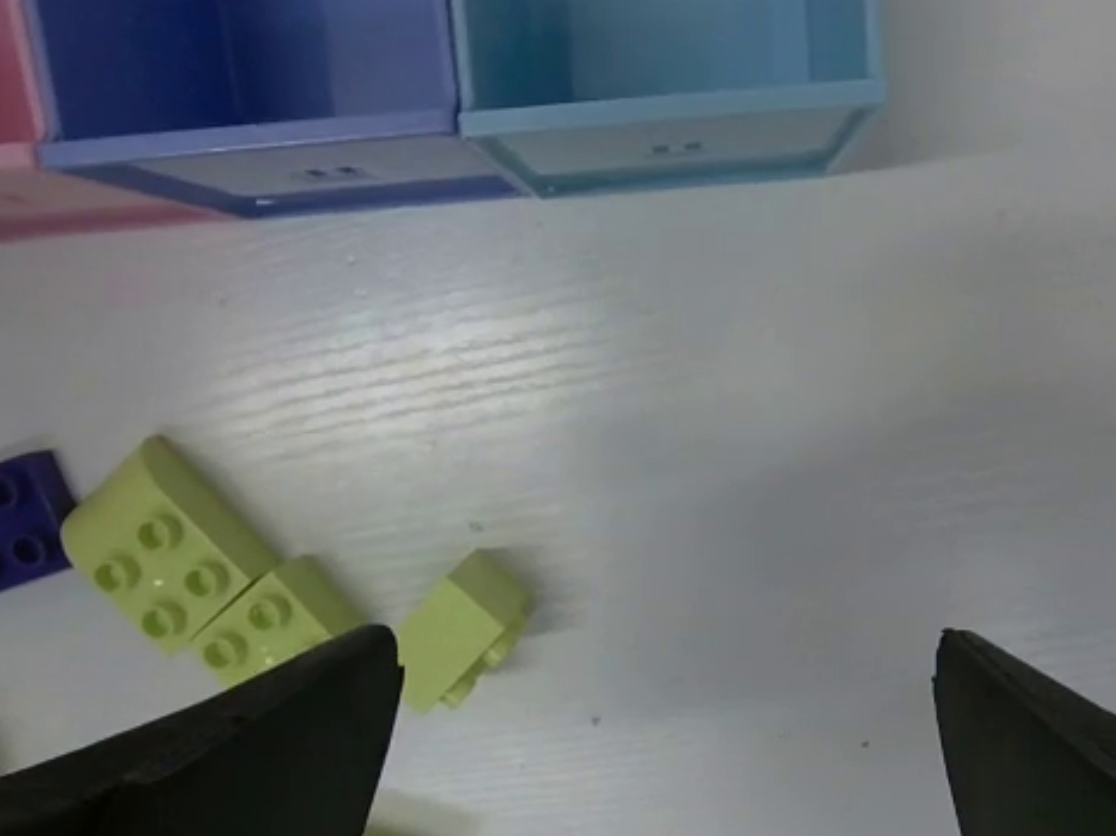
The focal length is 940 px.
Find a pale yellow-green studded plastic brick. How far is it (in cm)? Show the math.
Pixel: (154, 537)
Edge pixels: (104, 484), (222, 606)
Size in the image = √((222 − 104)² + (606 − 484)²) = 170 px
Real size ≈ 4.3 cm
Distance from the camera = focal length × real size / size in the image = 940 × 4.3 / 170 = 23.8 cm
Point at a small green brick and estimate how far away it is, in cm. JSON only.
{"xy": [290, 609], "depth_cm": 23.6}
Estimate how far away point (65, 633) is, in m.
0.26
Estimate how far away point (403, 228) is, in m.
0.23
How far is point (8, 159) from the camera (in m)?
0.16
